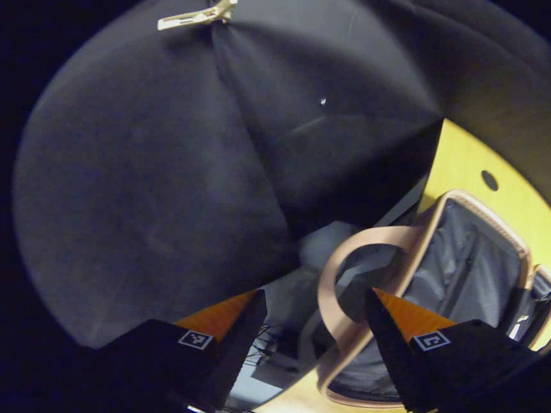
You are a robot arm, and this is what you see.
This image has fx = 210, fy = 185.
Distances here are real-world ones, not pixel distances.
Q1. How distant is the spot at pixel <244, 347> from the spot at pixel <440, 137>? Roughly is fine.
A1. approx. 48 cm

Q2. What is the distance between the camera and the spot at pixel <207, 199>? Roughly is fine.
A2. approx. 34 cm

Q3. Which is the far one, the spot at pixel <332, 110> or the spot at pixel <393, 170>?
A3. the spot at pixel <393, 170>

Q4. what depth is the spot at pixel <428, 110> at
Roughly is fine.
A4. approx. 31 cm

